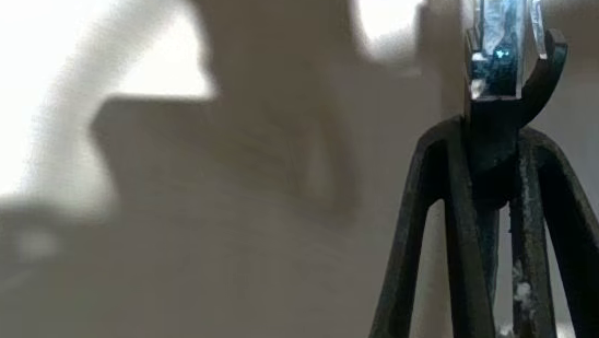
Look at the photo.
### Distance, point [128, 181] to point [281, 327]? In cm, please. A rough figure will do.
6 cm

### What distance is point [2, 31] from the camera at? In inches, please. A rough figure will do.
7 in

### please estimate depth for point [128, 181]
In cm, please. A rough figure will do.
19 cm

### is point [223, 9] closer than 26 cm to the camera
yep

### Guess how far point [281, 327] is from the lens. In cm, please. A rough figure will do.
20 cm

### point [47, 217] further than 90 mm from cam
yep

